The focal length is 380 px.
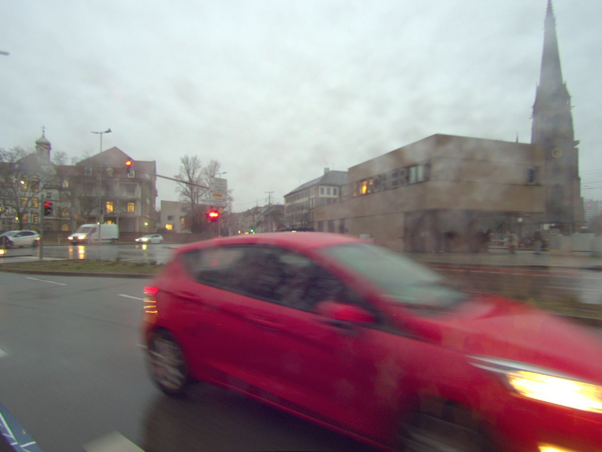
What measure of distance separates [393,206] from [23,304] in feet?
80.8

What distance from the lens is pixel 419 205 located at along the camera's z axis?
83.4 feet

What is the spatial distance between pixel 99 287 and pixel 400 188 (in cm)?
2226

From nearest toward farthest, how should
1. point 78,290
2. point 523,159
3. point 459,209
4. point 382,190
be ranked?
point 78,290, point 459,209, point 523,159, point 382,190

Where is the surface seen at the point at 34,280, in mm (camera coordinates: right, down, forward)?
(-8335, 1641, 11605)

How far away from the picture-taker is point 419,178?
85.5 feet

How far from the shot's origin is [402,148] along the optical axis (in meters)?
27.4

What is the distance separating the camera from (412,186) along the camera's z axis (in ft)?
85.8

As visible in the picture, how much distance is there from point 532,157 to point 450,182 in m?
7.33

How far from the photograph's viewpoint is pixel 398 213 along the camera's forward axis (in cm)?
2800

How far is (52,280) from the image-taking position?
1148 centimetres

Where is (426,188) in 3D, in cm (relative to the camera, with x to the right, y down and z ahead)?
(824, -241, 2474)

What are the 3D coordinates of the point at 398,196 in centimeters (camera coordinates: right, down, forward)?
(719, -210, 2784)

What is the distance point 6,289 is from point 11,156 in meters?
83.1

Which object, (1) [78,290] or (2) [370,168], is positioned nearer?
(1) [78,290]

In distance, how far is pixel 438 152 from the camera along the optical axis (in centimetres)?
2386

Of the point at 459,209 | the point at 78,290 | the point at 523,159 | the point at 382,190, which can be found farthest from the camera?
the point at 382,190

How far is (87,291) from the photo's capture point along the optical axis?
9226 millimetres

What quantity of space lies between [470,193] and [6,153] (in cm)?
8536

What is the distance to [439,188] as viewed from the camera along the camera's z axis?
23823 millimetres

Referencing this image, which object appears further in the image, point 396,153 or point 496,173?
point 396,153

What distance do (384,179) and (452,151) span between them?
264 inches

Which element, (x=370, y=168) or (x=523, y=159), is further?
(x=370, y=168)
